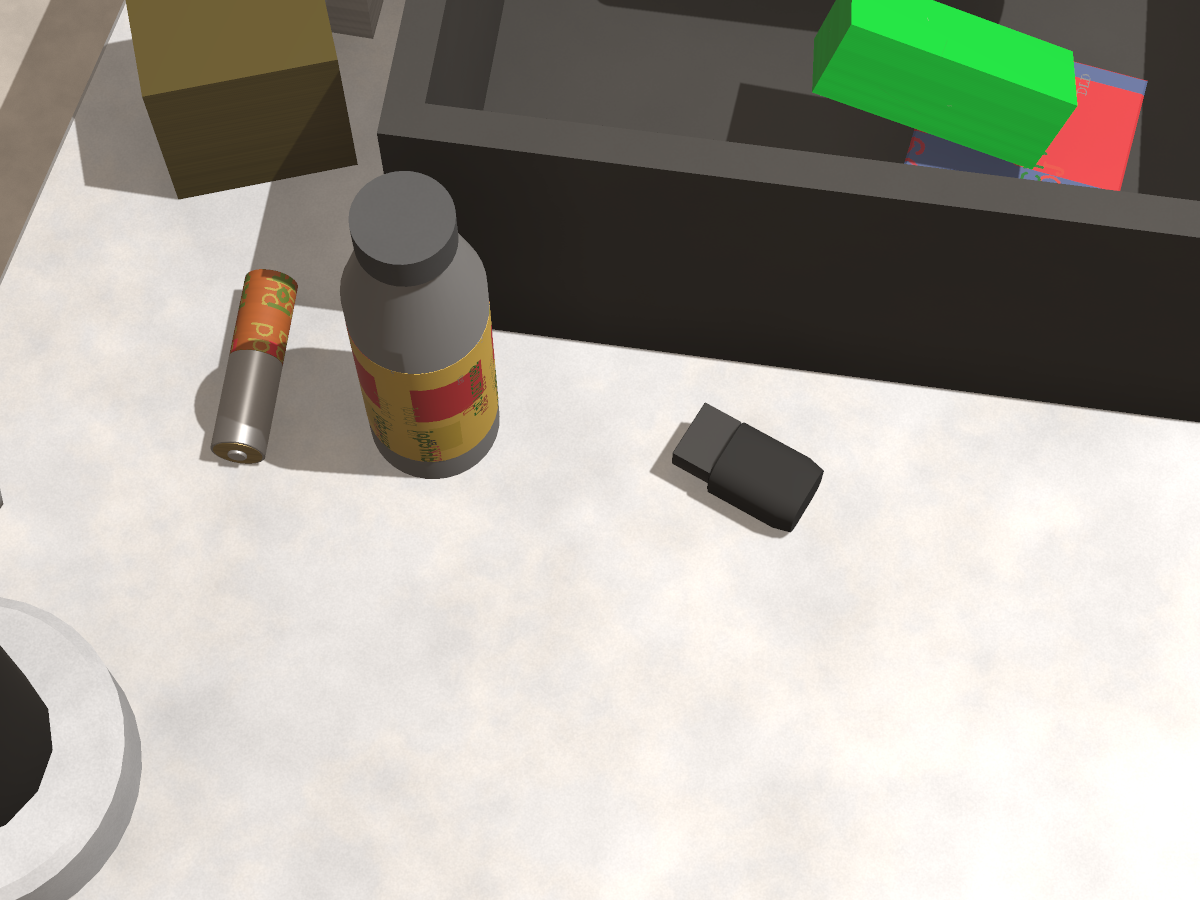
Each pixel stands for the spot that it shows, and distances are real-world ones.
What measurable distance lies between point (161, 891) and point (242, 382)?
0.548 feet

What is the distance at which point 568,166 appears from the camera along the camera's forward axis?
619mm

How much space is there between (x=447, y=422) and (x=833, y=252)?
0.13m

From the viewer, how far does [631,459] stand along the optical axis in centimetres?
70.6

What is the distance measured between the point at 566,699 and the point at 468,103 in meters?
0.21

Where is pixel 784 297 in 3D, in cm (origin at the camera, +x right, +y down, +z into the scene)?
(5.9, -4.9, 67.4)

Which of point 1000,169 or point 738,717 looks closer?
point 738,717

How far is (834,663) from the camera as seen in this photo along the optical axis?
26.71 inches

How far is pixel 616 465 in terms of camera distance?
2.315ft

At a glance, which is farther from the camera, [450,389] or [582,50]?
[582,50]

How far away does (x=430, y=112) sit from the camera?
620 mm

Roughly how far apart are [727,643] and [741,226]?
0.453 ft

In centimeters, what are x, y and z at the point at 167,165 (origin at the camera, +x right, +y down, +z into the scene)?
(-14.9, -9.8, 72.4)

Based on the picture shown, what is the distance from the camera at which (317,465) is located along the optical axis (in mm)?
705

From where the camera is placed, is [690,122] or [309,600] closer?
[309,600]

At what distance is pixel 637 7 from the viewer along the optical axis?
2.543 feet

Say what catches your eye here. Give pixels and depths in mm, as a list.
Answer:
- plug [748, 468]: 683 mm
- battery [254, 367]: 699 mm

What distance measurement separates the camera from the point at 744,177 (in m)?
0.61
